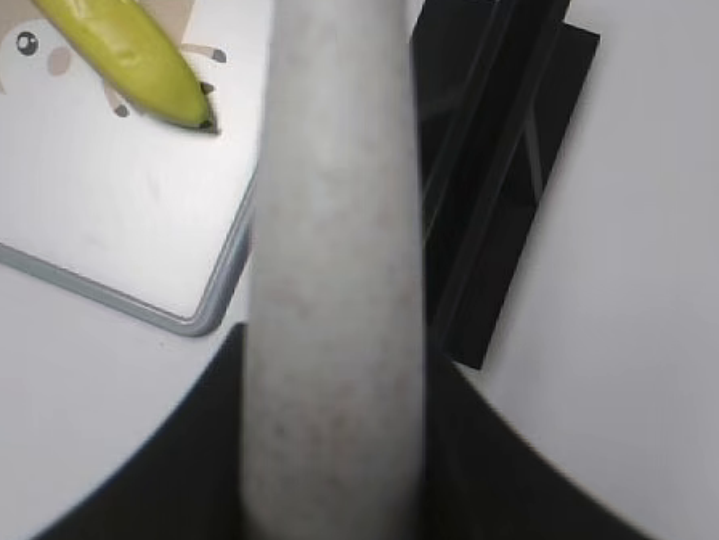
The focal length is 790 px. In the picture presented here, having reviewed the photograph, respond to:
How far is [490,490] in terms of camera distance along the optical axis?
0.253 ft

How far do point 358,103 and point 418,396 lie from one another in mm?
34

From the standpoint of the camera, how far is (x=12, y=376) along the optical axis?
1.138 feet

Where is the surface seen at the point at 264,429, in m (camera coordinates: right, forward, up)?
(-0.010, 0.082, -0.016)

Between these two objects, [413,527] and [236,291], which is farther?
[236,291]

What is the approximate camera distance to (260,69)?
34.1 cm

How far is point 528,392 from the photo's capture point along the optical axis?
341 millimetres

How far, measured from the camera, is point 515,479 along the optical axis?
79 millimetres

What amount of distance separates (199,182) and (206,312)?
5.7 centimetres

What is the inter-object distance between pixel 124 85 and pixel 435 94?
0.132 metres

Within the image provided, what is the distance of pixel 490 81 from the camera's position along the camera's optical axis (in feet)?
0.739

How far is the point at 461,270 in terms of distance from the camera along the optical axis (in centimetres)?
23.0

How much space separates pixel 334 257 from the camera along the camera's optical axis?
0.262 ft

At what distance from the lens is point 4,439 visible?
0.347 m

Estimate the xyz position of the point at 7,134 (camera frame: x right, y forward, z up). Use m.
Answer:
(-0.156, 0.344, 0.060)

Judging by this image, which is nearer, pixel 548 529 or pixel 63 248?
pixel 548 529

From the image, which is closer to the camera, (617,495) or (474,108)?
(474,108)

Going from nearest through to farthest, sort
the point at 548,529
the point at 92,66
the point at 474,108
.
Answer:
1. the point at 548,529
2. the point at 474,108
3. the point at 92,66

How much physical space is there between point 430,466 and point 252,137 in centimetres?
27.3

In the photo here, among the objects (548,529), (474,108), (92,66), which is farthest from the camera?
(92,66)

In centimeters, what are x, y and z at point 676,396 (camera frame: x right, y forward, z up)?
(13.2, 33.9, -5.2)

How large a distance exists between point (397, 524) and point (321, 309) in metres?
0.024
